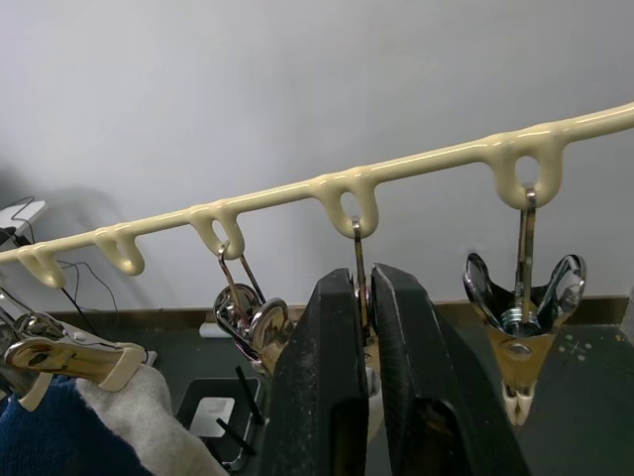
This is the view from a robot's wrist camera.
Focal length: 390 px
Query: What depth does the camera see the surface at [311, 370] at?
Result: 6.5 cm, roughly.
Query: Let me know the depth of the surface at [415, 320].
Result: It's roughly 7.4 cm from the lens.
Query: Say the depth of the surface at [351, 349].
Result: 6.8 cm.
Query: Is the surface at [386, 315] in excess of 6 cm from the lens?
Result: Yes
